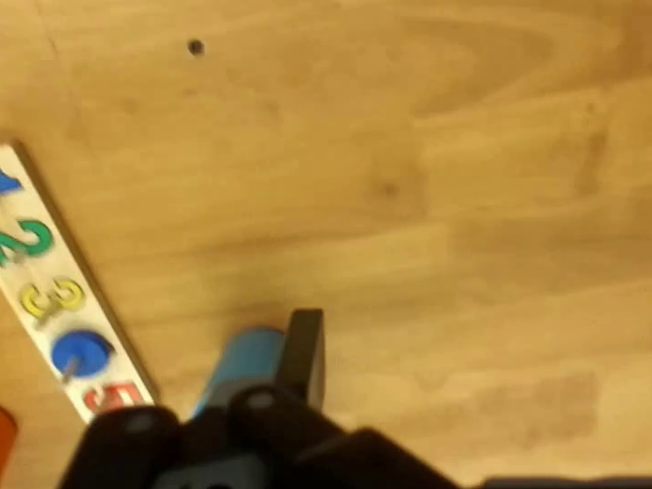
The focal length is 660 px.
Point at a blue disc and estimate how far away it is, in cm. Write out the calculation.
Pixel: (81, 349)
Edge pixels: (51, 354), (110, 354)
Size in the image = 110 − 51 = 59 px
Actual size ≈ 4.0 cm
Distance = focal length × actual size / size in the image = 660 × 4.0 / 59 = 44.7 cm
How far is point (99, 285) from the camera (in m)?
0.453
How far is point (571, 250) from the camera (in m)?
0.476
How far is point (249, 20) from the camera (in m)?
0.387
